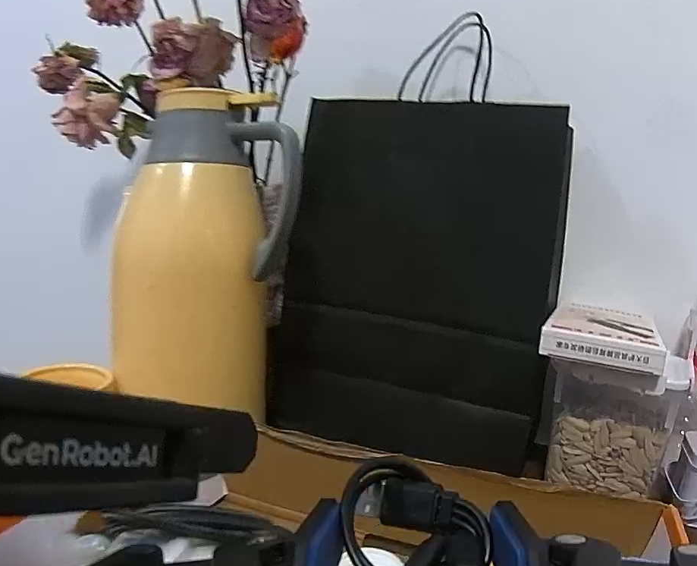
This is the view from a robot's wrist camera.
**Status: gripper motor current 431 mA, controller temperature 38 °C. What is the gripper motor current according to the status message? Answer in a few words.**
431 mA

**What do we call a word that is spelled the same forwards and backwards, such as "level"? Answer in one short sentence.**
It is called a palindrome.

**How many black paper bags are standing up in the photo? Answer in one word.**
One

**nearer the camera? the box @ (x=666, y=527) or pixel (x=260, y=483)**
The box @ (x=666, y=527), by the look of it.

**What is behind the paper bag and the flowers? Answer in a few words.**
A plain, pale wall

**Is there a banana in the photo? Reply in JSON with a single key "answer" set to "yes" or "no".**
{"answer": "no"}

